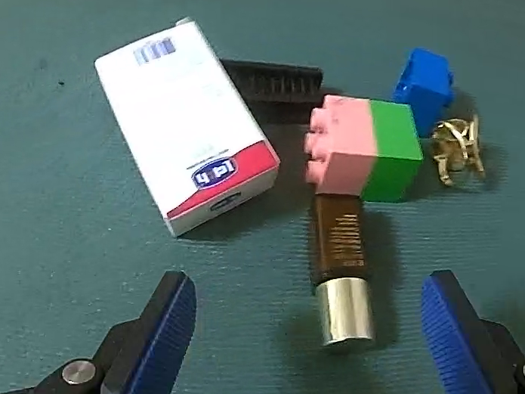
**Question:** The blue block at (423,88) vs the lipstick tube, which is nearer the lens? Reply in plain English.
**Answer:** The nearer one is the lipstick tube.

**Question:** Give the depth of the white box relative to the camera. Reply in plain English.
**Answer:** That's 16.7 centimeters.

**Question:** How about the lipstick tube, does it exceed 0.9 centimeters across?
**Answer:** Yes

